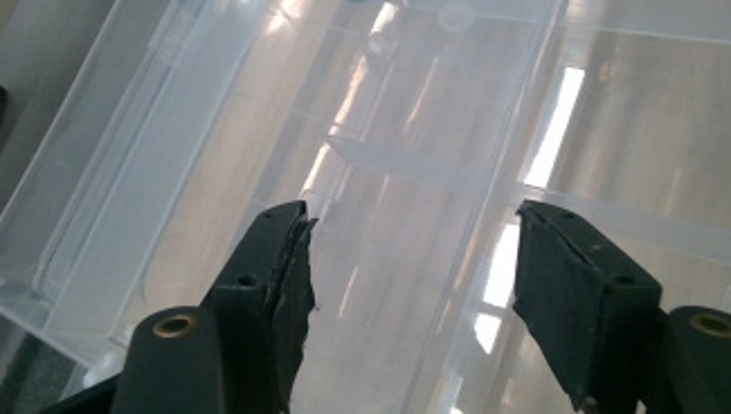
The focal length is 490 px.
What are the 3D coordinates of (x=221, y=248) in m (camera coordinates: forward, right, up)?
(0.371, -0.110, -0.032)

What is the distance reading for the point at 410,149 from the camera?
0.345m

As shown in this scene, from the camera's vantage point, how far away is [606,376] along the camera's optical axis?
0.075 metres

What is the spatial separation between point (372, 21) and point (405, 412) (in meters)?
0.291

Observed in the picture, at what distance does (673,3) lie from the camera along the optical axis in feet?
1.028

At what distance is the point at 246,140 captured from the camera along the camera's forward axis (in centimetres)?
39.6

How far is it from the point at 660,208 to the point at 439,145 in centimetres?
13.9

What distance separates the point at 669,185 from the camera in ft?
0.921

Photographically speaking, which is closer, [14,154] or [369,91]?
[369,91]

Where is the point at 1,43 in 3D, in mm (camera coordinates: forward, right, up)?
(1628, -1223, 547)

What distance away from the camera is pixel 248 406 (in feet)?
0.254

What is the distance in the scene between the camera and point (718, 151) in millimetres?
277

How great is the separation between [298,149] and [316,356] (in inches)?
6.08

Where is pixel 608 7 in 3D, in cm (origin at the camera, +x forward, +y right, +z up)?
(32.7, 16.3, 13.4)

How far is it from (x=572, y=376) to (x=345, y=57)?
0.346 m

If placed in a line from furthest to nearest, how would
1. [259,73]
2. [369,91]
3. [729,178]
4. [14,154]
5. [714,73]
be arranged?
1. [14,154]
2. [259,73]
3. [369,91]
4. [714,73]
5. [729,178]

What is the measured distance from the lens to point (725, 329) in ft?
0.212

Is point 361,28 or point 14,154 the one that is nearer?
point 361,28

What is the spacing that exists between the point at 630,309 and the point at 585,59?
0.966ft

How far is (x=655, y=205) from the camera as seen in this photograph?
28.0cm

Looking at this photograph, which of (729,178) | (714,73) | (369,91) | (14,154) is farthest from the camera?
(14,154)

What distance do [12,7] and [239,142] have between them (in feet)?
3.470

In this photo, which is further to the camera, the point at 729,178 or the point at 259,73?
the point at 259,73
